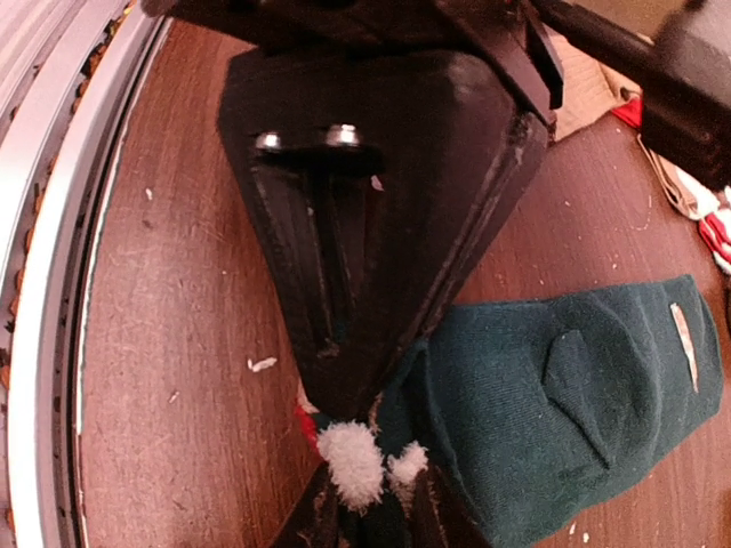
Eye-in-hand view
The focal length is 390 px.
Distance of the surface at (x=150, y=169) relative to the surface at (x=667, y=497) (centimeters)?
Approximately 26.0 centimeters.
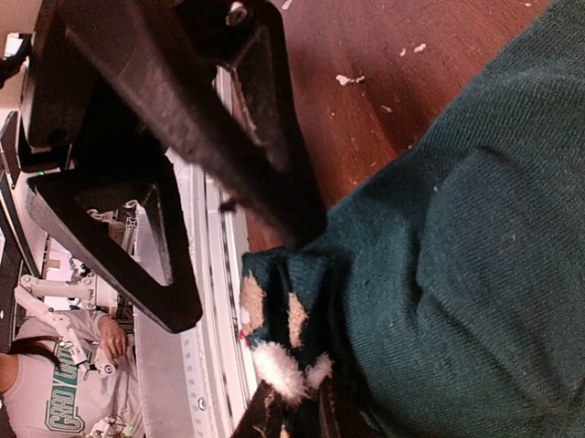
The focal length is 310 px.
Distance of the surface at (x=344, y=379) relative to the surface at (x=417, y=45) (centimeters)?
Approximately 10.5 centimeters.
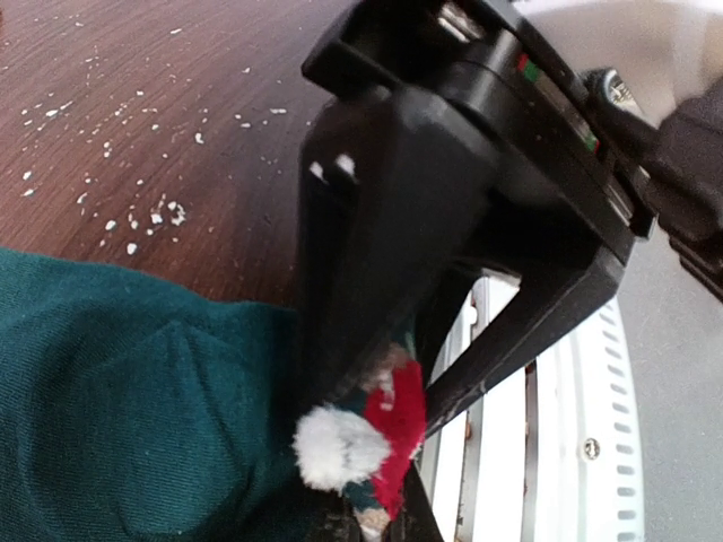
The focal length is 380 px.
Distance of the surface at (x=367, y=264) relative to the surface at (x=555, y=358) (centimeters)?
Approximately 13.2 centimeters.
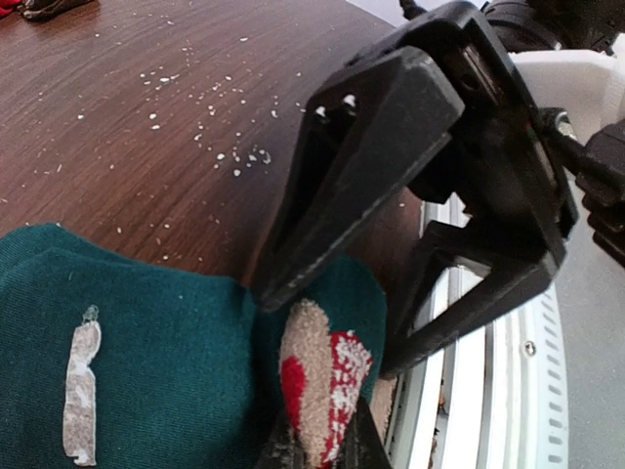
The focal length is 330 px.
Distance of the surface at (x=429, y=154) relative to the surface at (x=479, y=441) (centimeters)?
Approximately 13.6 centimeters.
